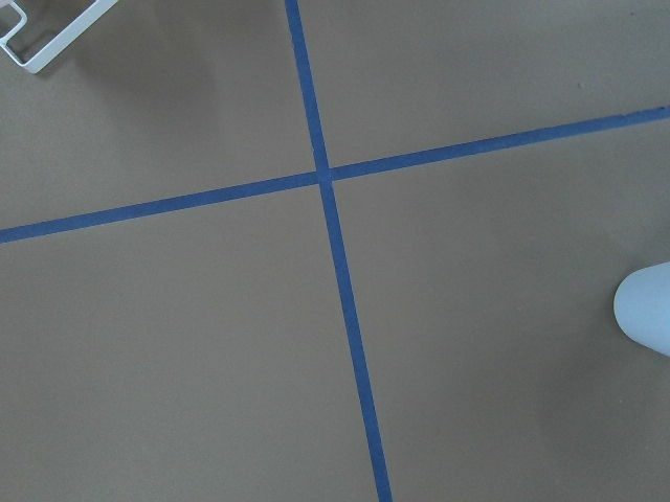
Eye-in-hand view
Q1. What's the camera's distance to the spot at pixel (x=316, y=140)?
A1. 14.6 inches

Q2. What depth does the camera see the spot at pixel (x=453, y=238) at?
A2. 14.5 inches

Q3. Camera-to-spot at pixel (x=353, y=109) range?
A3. 14.6 inches

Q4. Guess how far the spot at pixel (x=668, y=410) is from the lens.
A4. 14.3 inches

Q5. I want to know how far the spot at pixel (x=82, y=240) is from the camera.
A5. 14.4 inches

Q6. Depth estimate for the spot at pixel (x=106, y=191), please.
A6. 14.5 inches

